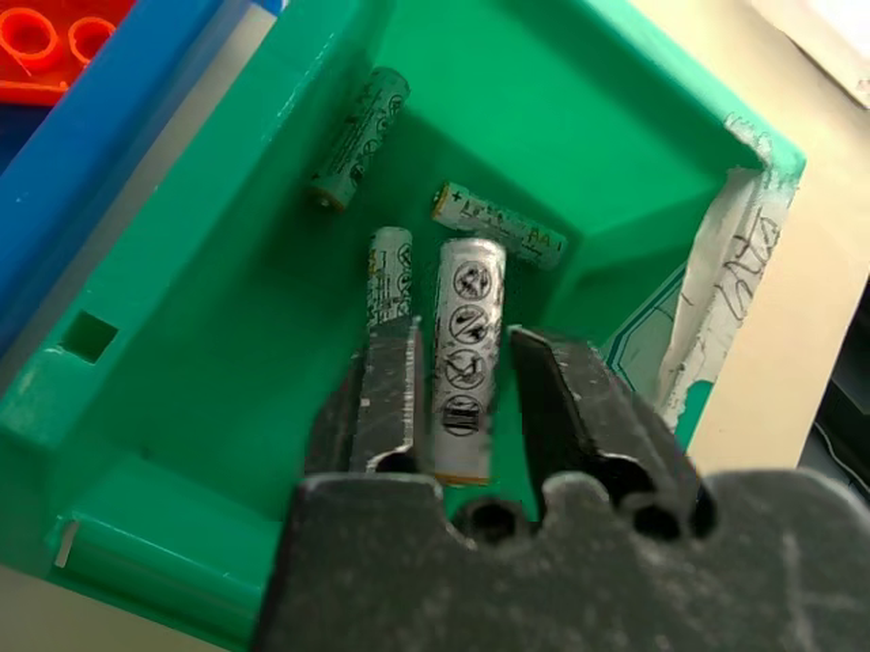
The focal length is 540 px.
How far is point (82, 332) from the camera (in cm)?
8.4
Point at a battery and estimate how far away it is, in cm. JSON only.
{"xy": [466, 356], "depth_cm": 12.4}
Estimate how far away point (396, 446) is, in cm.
6.5
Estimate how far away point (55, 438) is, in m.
0.08
